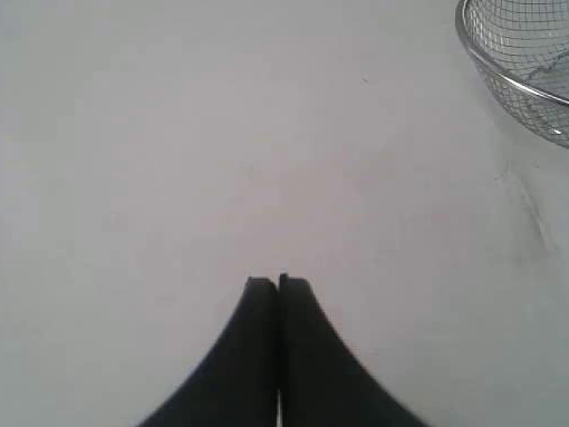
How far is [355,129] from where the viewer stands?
37.0cm

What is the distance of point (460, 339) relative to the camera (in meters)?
0.255

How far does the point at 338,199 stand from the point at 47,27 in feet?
1.228

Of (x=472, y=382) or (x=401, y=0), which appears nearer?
(x=472, y=382)

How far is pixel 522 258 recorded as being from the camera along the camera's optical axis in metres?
0.284

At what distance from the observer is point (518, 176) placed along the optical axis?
1.069 ft

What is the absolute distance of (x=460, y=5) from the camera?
1.148 feet

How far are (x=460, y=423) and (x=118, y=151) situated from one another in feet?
0.871

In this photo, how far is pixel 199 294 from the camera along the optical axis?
0.927ft

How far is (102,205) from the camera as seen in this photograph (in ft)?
1.103

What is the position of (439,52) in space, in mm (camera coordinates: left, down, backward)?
(-121, -126, -428)

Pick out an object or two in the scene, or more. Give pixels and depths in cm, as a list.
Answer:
- basket [494,68]: 30.3 cm

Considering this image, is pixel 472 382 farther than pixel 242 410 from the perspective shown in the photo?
Yes

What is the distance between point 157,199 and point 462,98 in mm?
220

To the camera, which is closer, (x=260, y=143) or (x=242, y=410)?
(x=242, y=410)

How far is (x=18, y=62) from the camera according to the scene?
477 millimetres

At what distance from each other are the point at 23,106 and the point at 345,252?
0.951ft

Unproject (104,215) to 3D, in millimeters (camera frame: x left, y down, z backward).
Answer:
(108, 1, -330)
